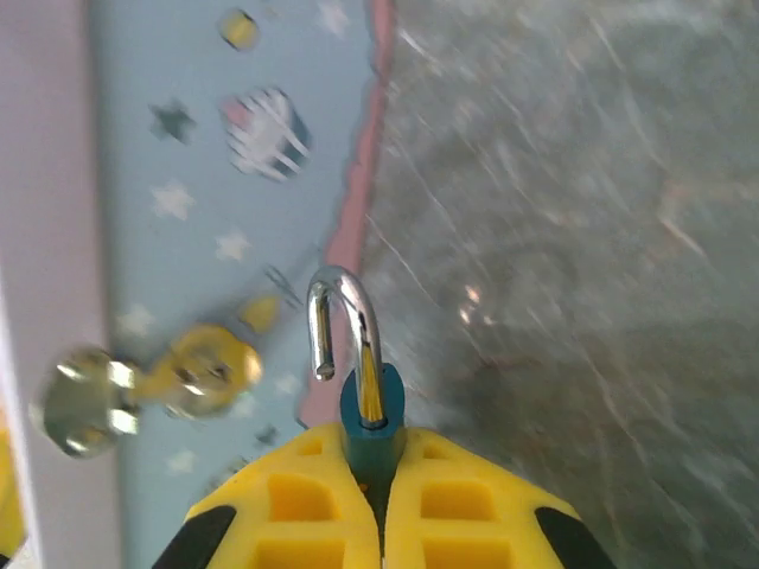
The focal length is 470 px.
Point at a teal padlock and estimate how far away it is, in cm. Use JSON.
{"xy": [372, 397], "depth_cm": 7.6}
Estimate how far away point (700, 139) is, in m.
0.062
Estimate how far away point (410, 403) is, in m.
0.113
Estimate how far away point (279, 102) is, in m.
0.090
